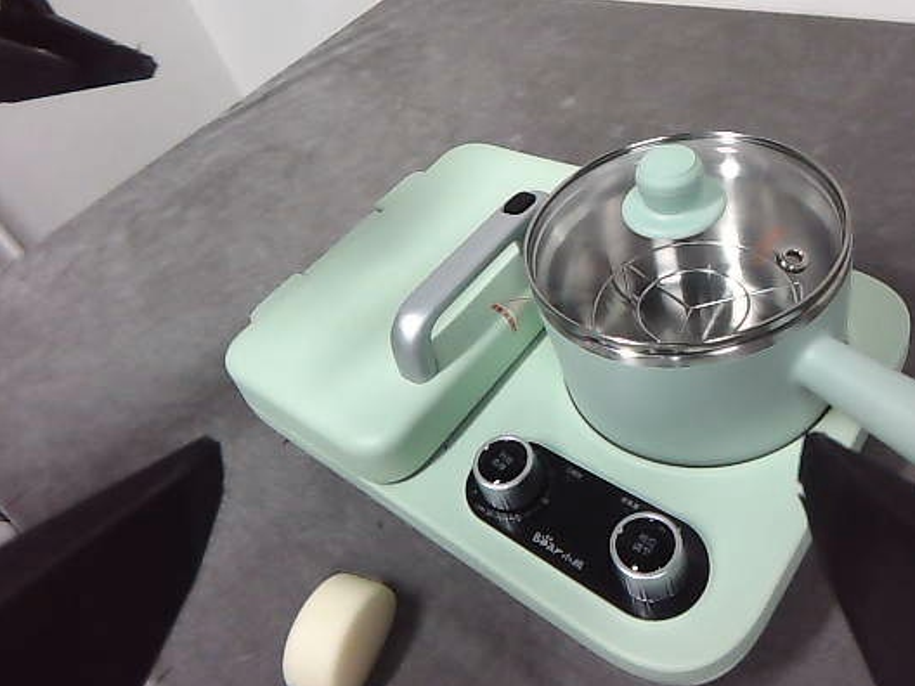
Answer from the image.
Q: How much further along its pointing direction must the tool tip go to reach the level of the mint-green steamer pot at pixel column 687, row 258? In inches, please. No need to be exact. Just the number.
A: 11
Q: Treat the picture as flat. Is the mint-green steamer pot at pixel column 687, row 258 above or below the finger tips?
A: above
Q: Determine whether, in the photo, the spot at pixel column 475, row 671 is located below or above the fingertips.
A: below
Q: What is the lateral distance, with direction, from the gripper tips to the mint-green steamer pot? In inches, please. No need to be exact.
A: right by 4
